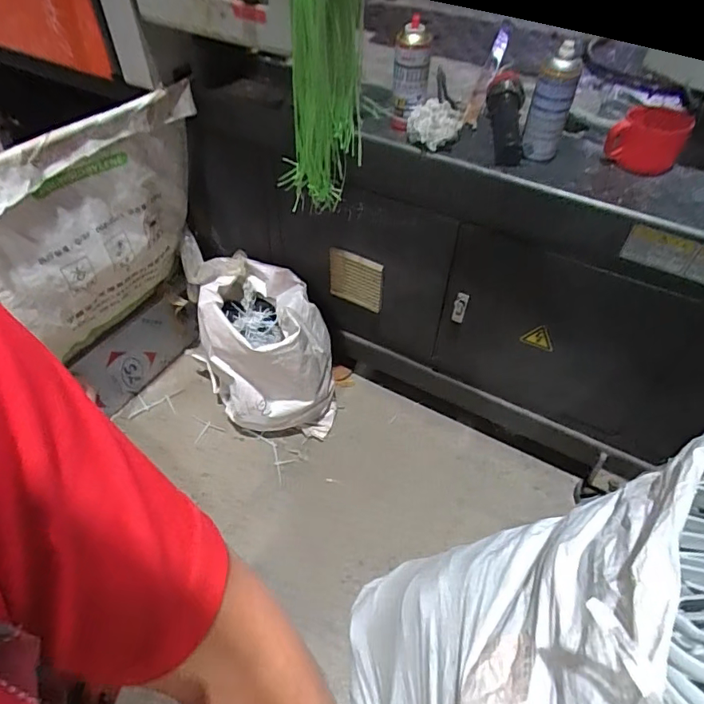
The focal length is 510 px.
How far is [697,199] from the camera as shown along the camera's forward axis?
81.6 centimetres

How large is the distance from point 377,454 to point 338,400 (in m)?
0.22

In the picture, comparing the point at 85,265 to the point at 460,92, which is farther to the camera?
the point at 85,265

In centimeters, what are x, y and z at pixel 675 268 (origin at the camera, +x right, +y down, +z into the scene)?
(52.3, -13.5, 82.1)

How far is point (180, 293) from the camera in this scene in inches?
59.99

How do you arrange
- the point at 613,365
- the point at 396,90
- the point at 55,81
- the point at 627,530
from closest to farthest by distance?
the point at 627,530 → the point at 396,90 → the point at 613,365 → the point at 55,81

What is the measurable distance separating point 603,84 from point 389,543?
1.15 meters

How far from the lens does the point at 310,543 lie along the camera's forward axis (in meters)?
1.27

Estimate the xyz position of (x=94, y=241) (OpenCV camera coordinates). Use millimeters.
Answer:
(-579, -249, 1143)

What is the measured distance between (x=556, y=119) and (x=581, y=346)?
0.50m

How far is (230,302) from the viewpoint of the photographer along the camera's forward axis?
4.761 feet

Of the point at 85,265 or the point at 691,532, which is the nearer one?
the point at 691,532

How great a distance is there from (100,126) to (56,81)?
0.29 metres

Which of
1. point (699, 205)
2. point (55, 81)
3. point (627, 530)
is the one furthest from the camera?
point (55, 81)

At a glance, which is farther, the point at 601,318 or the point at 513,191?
the point at 601,318

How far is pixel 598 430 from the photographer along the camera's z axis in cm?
121.3

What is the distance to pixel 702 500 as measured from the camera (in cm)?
50.1

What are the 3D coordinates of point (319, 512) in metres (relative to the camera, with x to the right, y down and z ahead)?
(-0.084, 0.416, 1.315)

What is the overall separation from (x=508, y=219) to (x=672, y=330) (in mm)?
371

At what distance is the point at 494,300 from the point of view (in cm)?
115.1

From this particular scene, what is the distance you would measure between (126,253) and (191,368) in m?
0.48

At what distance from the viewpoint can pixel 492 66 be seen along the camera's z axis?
1.12 meters

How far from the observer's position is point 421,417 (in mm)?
1485
